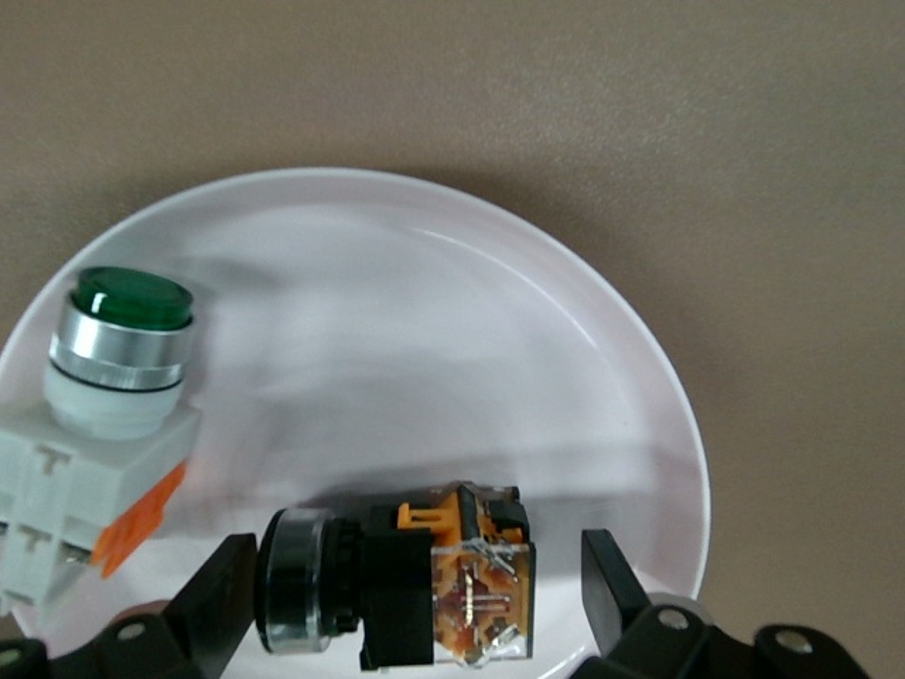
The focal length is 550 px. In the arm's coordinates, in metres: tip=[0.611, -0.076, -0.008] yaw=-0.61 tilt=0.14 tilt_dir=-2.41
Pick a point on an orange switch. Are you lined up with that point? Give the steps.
Orange switch: pixel (403, 594)
Going straight down, the gripper lands at: (419, 540)
Gap right in the picture ≈ -0.001 m
Gap up in the picture ≈ 0.007 m, after correcting for the viewing angle (in raw pixels, the point is below the landing spot)
Picture right, in the arm's axes = (cos(yaw), sin(yaw)) = (cos(-0.61), sin(-0.61)) = (0.820, -0.573)
Picture up, in the arm's axes = (-sin(yaw), cos(yaw)) = (0.573, 0.820)
Move = gap right · picture right + gap up · picture up = -0.001 · (0.820, -0.573) + 0.007 · (0.573, 0.820) = (0.003, 0.006) m
Goal = tip + move = (0.611, -0.076) + (0.003, 0.006) = (0.614, -0.070) m
Distance to move = √(0.003² + 0.006²) = 0.007 m
Lined up (within 0.02 m)? 0.007 < 0.02, so yes
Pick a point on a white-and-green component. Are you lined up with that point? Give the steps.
White-and-green component: pixel (106, 425)
Going straight down, the gripper lands at: (419, 540)
Gap right in the picture ≈ -0.066 m
Gap up in the picture ≈ 0.052 m
Picture right, in the arm's axes = (cos(yaw), sin(yaw)) = (cos(-0.61), sin(-0.61)) = (0.820, -0.573)
Picture up, in the arm's axes = (-sin(yaw), cos(yaw)) = (0.573, 0.820)
Move = gap right · picture right + gap up · picture up = -0.066 · (0.820, -0.573) + 0.052 · (0.573, 0.820) = (-0.024, 0.080) m
Goal = tip + move = (0.611, -0.076) + (-0.024, 0.080) = (0.587, 0.004) m
Distance to move = √((-0.024)² + 0.080²) = 0.084 m
Lined up (within 0.02 m)? 0.084 ≥ 0.02, so no
